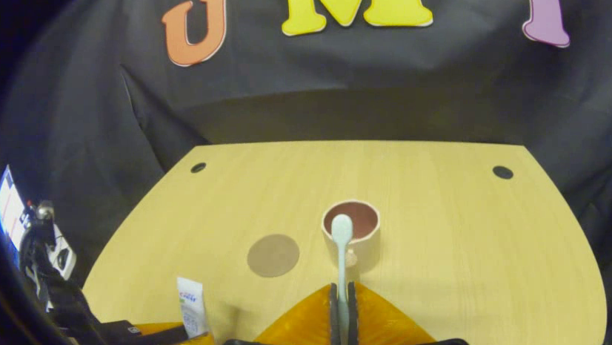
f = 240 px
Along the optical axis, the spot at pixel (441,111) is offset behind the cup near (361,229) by 16.1 centimetres.
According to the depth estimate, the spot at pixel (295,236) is 40.7 centimetres from the camera.
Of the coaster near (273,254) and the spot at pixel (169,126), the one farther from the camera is the spot at pixel (169,126).
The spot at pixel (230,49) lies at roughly 55.1 centimetres from the camera.
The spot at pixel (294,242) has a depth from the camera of 39.2 centimetres.
